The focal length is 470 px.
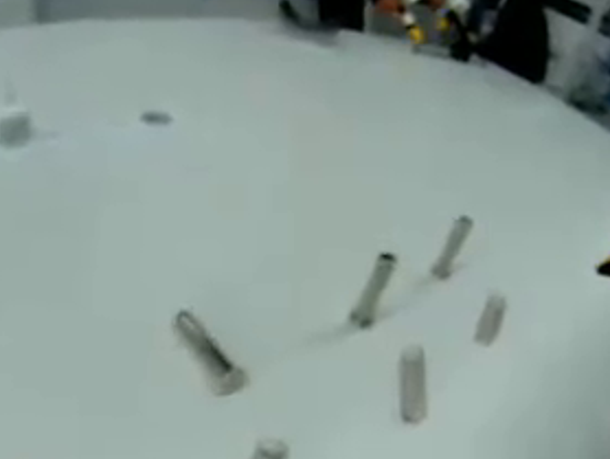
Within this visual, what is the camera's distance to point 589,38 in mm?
1867

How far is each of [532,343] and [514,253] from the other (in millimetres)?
138

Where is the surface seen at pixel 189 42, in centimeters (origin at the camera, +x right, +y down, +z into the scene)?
(-21.8, -36.4, 83.4)

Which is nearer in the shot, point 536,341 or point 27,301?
point 27,301

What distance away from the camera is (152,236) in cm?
34.6

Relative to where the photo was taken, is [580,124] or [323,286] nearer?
[323,286]

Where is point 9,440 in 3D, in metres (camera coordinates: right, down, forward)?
(-0.151, 0.105, 0.186)

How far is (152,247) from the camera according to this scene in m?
0.335

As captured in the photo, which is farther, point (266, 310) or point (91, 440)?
point (266, 310)

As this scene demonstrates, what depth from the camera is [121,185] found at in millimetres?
391

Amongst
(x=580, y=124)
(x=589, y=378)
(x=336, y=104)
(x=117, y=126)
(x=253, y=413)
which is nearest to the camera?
(x=253, y=413)

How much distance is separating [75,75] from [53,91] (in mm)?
74

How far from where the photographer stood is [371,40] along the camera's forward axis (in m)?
1.309

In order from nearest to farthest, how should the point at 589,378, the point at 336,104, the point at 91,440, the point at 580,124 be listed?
the point at 91,440, the point at 589,378, the point at 336,104, the point at 580,124

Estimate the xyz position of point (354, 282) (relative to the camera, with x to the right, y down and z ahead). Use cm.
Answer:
(3.8, 4.1, 36.0)

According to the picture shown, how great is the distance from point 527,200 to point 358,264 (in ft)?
1.171

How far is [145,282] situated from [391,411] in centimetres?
18.3

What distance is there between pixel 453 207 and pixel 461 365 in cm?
24.1

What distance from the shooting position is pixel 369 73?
93.5cm

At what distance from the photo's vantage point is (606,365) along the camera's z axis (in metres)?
0.352

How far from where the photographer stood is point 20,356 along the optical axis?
228mm

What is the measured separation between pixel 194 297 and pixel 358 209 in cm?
20.5

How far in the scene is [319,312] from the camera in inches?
12.73
